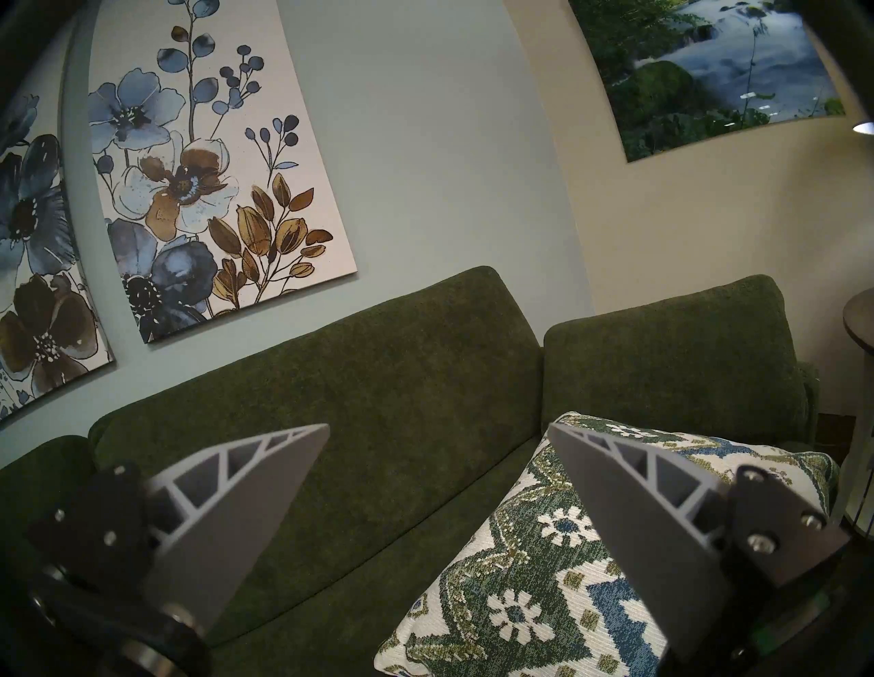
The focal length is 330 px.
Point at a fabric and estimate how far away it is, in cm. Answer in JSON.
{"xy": [423, 382], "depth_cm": 69.7}
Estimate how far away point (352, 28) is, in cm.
97.2
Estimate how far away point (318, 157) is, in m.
0.940
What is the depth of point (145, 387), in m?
0.748
